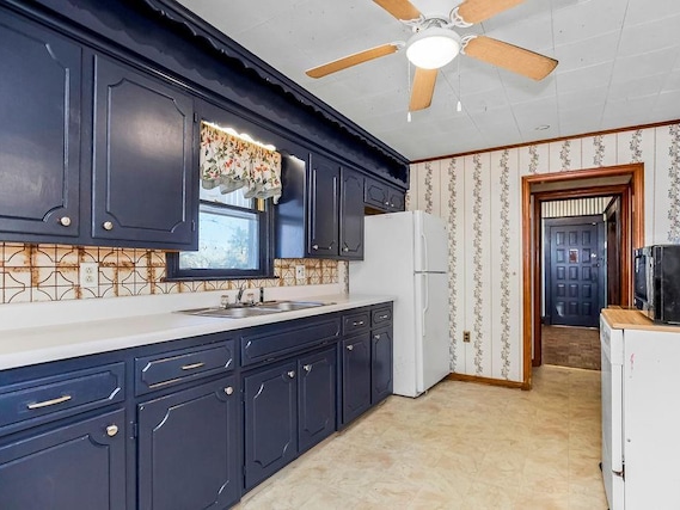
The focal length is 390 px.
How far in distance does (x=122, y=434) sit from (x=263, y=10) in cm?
187

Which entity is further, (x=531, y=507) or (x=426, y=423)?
(x=426, y=423)

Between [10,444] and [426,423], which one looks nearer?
[10,444]

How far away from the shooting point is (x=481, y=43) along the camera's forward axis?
162 centimetres

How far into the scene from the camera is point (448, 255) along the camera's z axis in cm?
413

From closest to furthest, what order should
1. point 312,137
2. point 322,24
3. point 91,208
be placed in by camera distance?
point 91,208 < point 322,24 < point 312,137

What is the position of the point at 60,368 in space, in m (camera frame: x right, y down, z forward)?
(-0.89, 0.36, 1.29)

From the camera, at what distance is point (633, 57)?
2.17m

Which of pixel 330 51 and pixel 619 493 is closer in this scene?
pixel 619 493

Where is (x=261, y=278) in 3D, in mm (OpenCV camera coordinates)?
(-561, 170, 2824)

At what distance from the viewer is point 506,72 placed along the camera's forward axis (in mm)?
2347

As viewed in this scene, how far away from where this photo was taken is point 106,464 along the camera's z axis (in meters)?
1.41

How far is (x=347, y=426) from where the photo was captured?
9.33ft

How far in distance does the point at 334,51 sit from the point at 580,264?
262 inches

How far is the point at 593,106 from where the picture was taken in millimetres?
2856

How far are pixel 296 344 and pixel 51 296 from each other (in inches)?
46.6

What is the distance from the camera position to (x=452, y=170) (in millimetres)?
4131

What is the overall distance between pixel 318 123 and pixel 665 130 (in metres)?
2.88

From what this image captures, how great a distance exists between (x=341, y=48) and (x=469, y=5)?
89 centimetres

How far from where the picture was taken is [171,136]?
6.22 feet

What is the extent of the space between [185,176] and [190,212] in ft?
0.58

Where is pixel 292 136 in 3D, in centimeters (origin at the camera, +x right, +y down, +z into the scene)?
(-32, -81, 268)

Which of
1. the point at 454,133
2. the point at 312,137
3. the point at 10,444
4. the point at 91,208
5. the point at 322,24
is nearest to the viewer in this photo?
the point at 10,444
